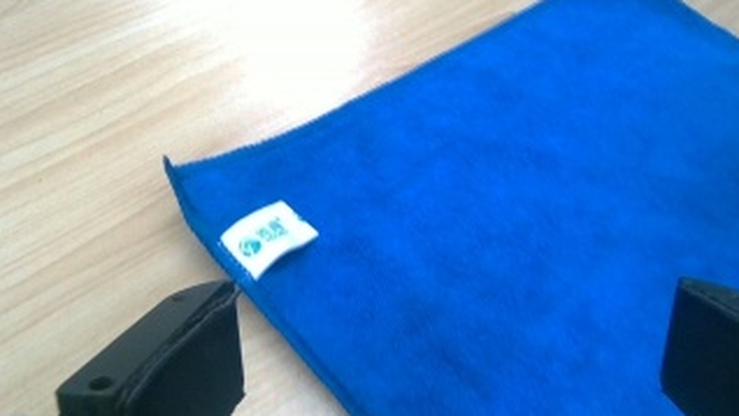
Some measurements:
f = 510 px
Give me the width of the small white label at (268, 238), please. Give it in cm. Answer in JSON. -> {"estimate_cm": 2.1}
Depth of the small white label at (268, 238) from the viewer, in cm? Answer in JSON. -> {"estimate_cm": 18.6}
